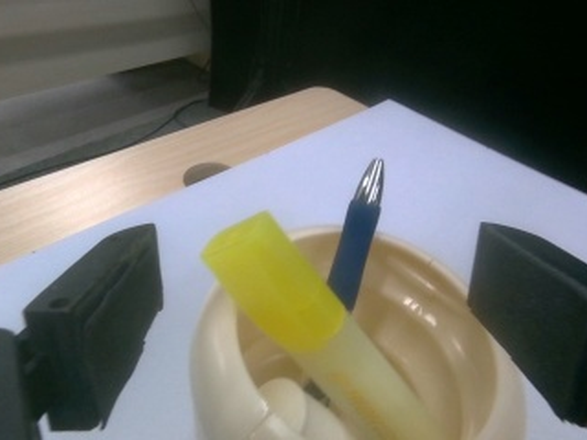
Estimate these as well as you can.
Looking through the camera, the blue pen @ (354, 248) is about 14.0 centimeters away.
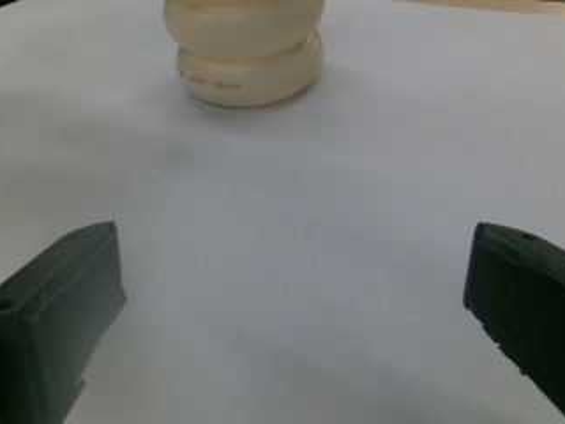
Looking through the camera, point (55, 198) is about 19.9 centimeters away.
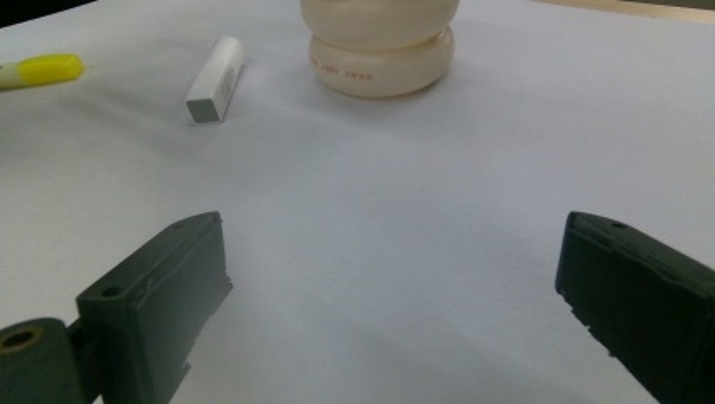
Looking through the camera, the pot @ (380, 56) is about 22.2 centimeters away.
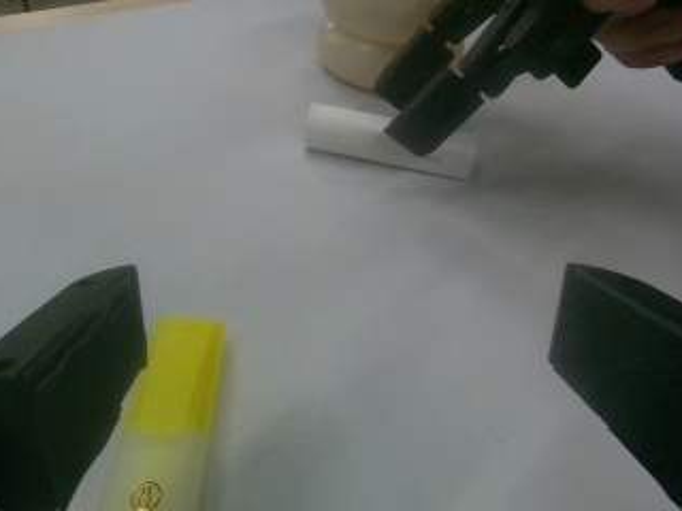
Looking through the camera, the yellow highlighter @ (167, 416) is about 12.7 centimeters away.
